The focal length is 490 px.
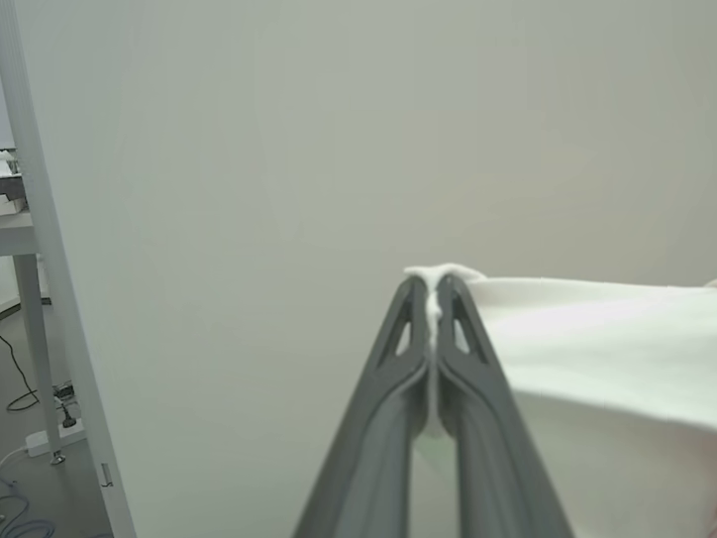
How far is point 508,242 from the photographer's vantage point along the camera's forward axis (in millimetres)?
533

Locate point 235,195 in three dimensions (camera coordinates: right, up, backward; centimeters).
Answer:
(-12.7, 7.7, -51.8)

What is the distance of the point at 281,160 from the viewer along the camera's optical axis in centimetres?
50.8

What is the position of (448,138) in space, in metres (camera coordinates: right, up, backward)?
(0.094, 0.139, -0.501)

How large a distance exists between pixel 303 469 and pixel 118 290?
11.94 inches

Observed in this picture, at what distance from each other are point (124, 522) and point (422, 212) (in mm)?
546

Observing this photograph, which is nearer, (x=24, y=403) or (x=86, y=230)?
(x=86, y=230)

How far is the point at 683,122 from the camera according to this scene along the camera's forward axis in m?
0.494

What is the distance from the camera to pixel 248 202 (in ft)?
1.709

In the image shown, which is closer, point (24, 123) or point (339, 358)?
point (24, 123)

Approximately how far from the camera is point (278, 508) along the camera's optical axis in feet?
2.083

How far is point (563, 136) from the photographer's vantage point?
0.499 meters

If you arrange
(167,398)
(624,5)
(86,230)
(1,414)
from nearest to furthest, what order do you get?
(624,5) < (86,230) < (167,398) < (1,414)

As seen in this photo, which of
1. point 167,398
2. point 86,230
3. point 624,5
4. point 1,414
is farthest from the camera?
point 1,414

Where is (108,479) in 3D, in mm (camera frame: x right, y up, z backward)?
(-307, -259, -628)

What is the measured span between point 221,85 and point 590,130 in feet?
1.268

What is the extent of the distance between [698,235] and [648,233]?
0.065 metres

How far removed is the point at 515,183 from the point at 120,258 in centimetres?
43.3

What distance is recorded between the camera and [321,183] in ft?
1.692

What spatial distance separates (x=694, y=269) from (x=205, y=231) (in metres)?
0.567

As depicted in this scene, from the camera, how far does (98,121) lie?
0.498 m

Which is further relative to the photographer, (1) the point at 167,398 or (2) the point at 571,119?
(1) the point at 167,398

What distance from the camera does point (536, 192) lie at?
51.7 cm
